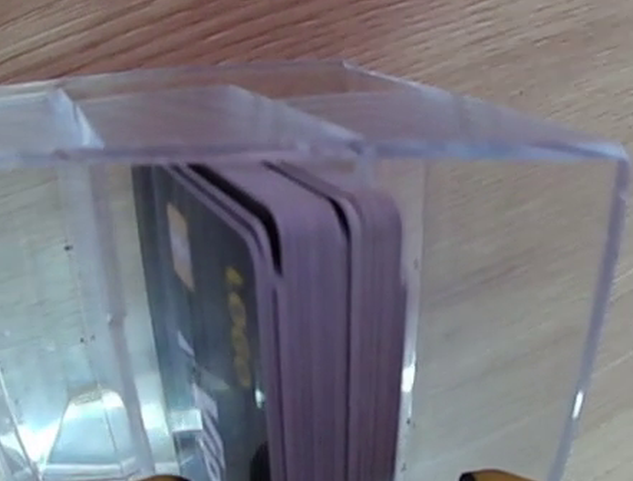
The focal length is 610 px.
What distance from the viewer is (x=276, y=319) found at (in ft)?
0.211

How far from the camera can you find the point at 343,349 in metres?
0.067

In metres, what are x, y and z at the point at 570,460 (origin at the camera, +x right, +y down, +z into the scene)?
(0.087, 0.076, 0.184)

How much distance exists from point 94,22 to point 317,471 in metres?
0.093

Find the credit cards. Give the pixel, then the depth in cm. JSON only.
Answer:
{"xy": [335, 355], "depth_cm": 6.7}

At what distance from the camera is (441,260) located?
142mm

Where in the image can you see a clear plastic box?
[12, 297]

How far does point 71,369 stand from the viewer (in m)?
0.138

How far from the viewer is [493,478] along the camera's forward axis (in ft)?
0.280

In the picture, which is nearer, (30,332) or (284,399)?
(284,399)

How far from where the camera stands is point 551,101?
132mm

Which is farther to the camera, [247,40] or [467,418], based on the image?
[467,418]

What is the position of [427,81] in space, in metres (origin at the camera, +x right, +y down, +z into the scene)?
(0.024, -0.034, 0.126)

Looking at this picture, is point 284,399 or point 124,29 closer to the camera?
point 284,399

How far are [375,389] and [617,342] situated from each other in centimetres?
12.8

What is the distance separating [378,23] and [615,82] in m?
0.063

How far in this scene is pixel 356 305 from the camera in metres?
0.065

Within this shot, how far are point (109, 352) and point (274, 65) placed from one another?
0.077m

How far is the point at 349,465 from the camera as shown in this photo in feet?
0.243
